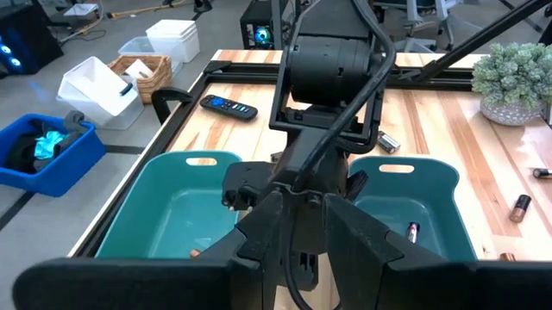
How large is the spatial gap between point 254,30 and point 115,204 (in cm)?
194.4

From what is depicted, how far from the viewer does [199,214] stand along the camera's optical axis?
1.418ft

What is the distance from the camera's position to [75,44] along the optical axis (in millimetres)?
3303

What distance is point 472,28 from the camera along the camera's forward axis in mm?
2592

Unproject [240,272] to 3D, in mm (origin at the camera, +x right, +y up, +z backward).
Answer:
(-5, -16, -38)

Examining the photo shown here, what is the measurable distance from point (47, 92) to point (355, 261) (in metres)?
3.301

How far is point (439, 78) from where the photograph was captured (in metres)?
0.639

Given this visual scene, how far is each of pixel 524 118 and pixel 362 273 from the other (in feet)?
2.027

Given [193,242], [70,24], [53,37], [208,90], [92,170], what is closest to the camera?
[193,242]

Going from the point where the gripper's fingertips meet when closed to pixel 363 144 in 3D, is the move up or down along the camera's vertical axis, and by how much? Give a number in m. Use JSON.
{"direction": "up", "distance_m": 0.029}

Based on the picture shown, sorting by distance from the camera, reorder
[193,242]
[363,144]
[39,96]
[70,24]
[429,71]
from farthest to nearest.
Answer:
1. [70,24]
2. [39,96]
3. [429,71]
4. [193,242]
5. [363,144]

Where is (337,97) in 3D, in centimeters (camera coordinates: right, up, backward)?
(4.5, 4.6, -21.3)

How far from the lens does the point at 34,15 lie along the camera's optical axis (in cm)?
277.5

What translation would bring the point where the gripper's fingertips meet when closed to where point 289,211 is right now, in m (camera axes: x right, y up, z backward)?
(-0.003, -0.016, -0.071)

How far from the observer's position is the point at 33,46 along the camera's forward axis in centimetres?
279.0

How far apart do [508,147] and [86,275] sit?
0.636 metres

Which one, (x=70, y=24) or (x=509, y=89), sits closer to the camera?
(x=509, y=89)

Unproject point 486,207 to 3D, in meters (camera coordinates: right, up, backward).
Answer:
(0.311, -0.074, -0.413)

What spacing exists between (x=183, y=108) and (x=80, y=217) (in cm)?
134.3

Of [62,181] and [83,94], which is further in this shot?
[83,94]

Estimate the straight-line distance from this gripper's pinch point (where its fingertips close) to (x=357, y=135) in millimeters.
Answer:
113

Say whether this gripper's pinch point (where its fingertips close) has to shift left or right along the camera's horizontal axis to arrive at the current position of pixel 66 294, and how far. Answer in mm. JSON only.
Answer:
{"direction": "left", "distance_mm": 37}

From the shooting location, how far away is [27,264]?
1359mm

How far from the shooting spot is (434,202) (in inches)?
15.73

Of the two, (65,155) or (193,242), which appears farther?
(65,155)

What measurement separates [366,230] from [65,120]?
224.4 cm

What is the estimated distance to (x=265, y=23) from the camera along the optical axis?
2.022m
